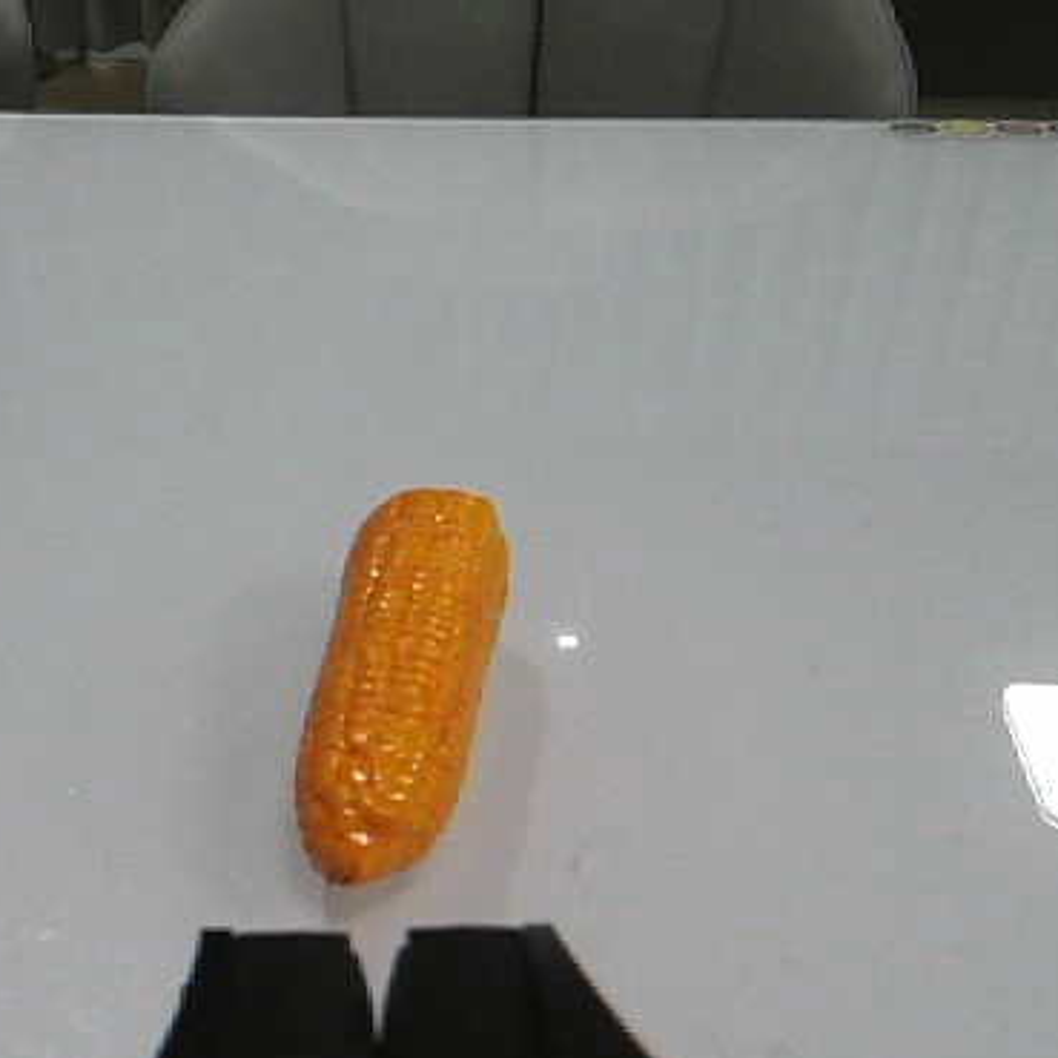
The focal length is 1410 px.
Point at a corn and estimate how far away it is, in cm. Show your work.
Location: (388, 729)
Opposite edges: (323, 669), (477, 705)
Size in the image = √((477 − 323)² + (705 − 669)²) = 158 px
Physical size ≈ 3.8 cm
Depth = focal length × physical size ÷ size in the image = 1410 × 3.8 ÷ 158 = 33.9 cm
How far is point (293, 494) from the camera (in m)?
0.477
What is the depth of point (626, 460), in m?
0.492
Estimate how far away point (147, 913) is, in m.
0.323
